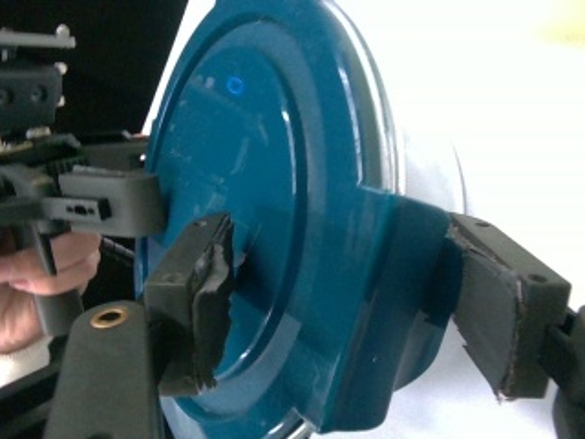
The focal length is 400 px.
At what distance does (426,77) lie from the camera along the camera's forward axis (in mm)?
170

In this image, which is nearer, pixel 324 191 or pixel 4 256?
pixel 324 191

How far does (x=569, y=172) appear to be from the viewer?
119mm

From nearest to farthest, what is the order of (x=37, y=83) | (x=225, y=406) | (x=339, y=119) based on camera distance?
(x=339, y=119) < (x=225, y=406) < (x=37, y=83)

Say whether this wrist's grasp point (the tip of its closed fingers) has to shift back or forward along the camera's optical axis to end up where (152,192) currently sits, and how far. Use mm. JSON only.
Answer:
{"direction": "forward", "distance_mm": 40}

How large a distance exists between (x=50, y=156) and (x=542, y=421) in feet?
0.768

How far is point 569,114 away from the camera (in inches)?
4.82

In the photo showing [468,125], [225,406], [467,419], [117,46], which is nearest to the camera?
[225,406]

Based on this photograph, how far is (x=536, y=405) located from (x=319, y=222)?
0.087m

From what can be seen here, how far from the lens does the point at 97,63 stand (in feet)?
3.462

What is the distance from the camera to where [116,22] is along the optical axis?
3.275ft

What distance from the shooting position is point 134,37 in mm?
1036

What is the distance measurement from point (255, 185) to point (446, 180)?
0.277 ft

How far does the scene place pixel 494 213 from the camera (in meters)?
0.134

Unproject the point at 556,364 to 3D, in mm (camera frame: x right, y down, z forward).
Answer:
(42, 23, 62)

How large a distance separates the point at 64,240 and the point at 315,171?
188mm

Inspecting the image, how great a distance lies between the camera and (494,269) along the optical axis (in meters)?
0.069

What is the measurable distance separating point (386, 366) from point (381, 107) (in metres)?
0.049

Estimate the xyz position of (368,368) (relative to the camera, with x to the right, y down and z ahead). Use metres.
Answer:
(0.014, 0.028, 0.073)

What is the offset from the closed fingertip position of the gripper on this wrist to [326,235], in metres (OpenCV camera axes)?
(-0.005, -0.004, -0.038)

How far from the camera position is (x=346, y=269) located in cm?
7.0

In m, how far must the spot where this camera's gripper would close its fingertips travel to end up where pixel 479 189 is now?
0.064

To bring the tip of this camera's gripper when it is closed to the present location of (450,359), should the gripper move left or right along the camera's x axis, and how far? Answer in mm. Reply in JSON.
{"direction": "right", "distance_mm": 42}

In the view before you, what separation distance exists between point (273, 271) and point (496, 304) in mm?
43

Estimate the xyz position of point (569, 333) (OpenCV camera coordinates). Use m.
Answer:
(0.046, 0.019, 0.064)

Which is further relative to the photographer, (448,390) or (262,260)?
(448,390)
